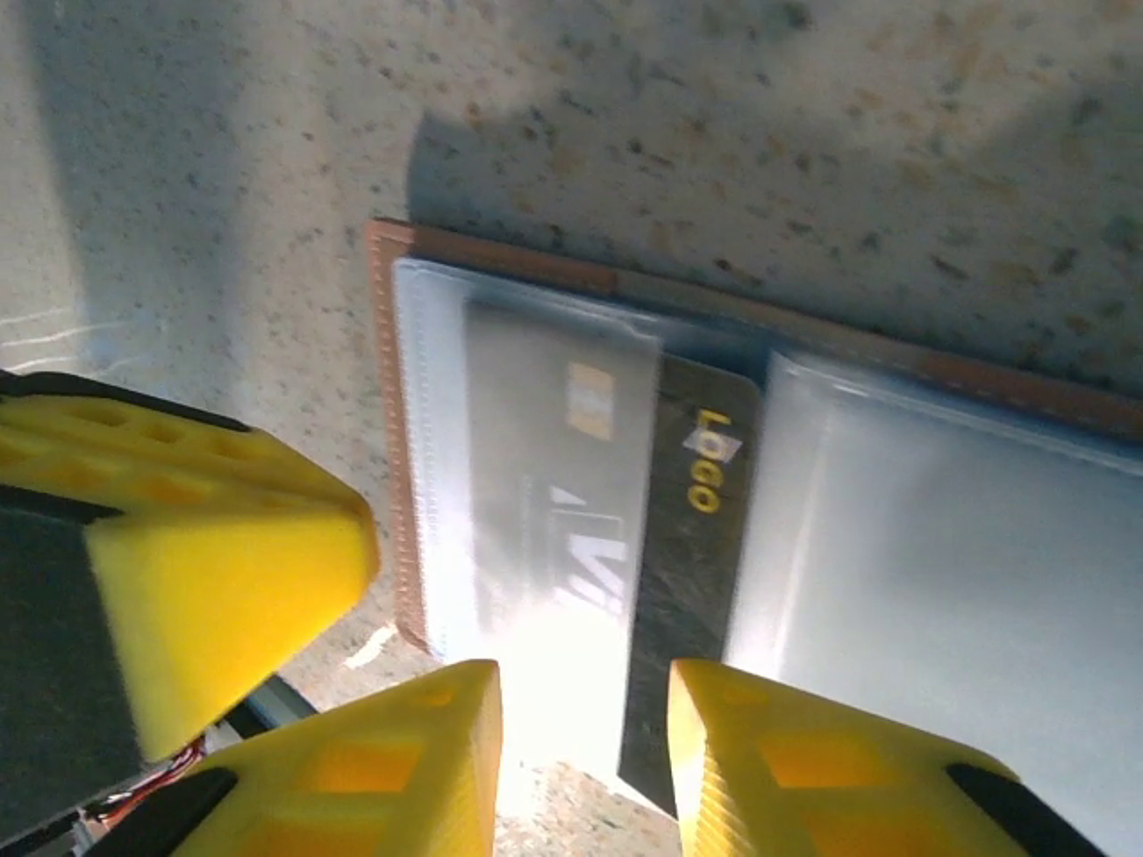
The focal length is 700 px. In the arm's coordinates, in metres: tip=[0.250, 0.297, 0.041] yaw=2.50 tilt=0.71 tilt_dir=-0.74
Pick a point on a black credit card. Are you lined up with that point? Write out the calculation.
Black credit card: pixel (708, 409)
Where the gripper would land if it went straight down: (671, 620)
Offset right in the picture ≈ 0.004 m
Offset up in the picture ≈ 0.036 m
Picture right, in the arm's axes = (cos(yaw), sin(yaw)) = (cos(2.50), sin(2.50)) = (-0.801, 0.598)
Picture up, in the arm's axes = (-sin(yaw), cos(yaw)) = (-0.598, -0.801)
Move = offset right · picture right + offset up · picture up = 0.004 · (-0.801, 0.598) + 0.036 · (-0.598, -0.801) = (-0.025, -0.026) m
Goal = tip + move = (0.250, 0.297) + (-0.025, -0.026) = (0.225, 0.271) m
Distance to move = √((-0.025)² + (-0.026)²) = 0.036 m
Lined up (within 0.02 m)? 0.036 ≥ 0.02, so no
